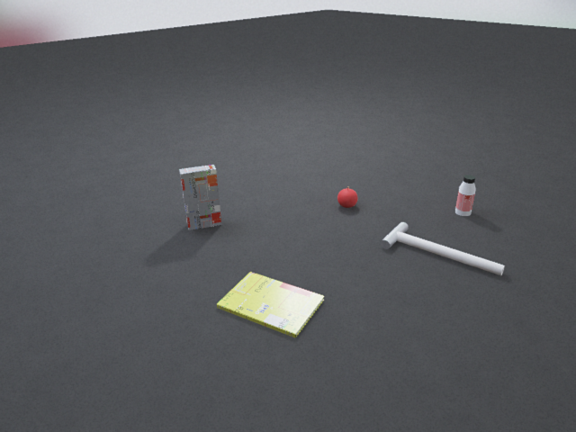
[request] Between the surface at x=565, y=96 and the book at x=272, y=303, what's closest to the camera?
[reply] That would be the book at x=272, y=303.
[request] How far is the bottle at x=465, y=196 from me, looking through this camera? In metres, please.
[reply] Approximately 1.30 m.
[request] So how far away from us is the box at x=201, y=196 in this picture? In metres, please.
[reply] About 1.25 m.
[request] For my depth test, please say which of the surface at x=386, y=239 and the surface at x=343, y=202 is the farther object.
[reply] The surface at x=343, y=202 lies farther out.
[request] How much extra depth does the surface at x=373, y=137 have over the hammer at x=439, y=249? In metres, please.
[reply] Around 0.78 m deeper.
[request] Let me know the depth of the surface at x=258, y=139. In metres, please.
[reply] 1.93 m from the camera.
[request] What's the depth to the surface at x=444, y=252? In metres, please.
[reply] The depth is 1.14 m.
